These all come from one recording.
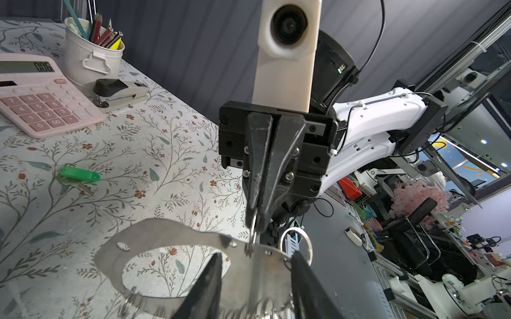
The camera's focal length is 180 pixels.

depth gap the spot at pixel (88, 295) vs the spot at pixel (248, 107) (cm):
6
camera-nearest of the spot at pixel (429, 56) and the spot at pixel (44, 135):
spot at pixel (44, 135)
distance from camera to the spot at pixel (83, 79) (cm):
37
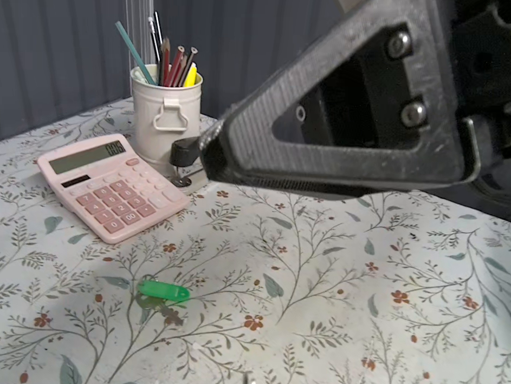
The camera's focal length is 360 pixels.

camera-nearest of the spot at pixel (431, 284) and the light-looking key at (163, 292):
light-looking key at (163, 292)
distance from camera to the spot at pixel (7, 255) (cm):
35
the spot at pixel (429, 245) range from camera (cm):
46
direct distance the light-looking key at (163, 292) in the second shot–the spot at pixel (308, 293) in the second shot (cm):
14
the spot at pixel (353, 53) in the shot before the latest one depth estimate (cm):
55
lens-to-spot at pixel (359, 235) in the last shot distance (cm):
46
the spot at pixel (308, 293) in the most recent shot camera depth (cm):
36
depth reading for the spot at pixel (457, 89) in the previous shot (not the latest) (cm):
57
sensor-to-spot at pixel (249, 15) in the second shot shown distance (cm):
66
